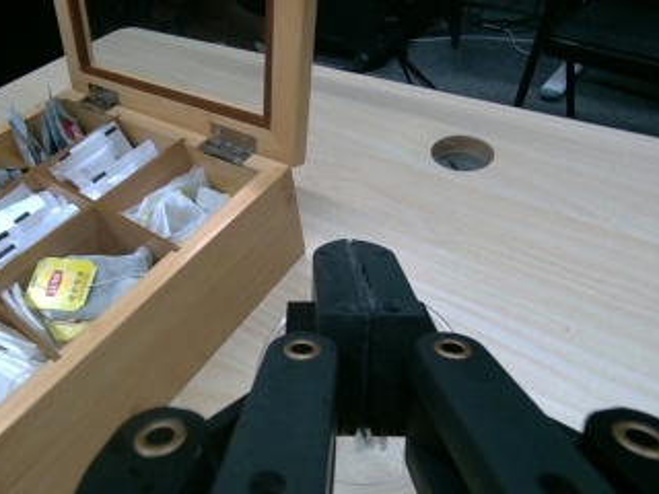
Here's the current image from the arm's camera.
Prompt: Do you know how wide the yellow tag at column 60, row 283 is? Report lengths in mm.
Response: Roughly 31 millimetres

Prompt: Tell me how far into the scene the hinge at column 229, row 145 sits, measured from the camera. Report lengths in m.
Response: Roughly 0.279 metres

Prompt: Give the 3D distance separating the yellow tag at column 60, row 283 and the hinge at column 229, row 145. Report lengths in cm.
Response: Roughly 12.4 centimetres

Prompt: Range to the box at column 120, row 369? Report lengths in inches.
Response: Roughly 8.0 inches

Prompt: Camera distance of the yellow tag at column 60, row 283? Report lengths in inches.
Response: Roughly 9.1 inches

